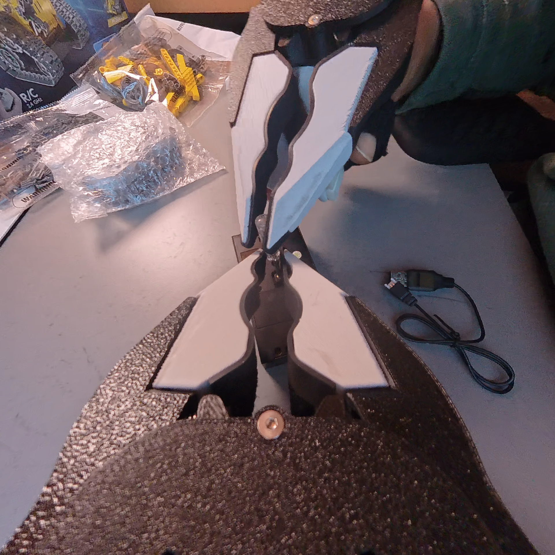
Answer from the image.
1. Distance to pixel column 96, row 36 exceeds distance to pixel column 154, row 223 by how much?
141mm.
2. Give me the direct distance from pixel column 359, row 517 to pixel column 125, row 152.
295mm.
3. How far is pixel column 113, row 225 from me, looking through this camera?
233mm.
4. Estimate the true distance between pixel column 55, row 17 and pixel column 113, row 225.
354mm.
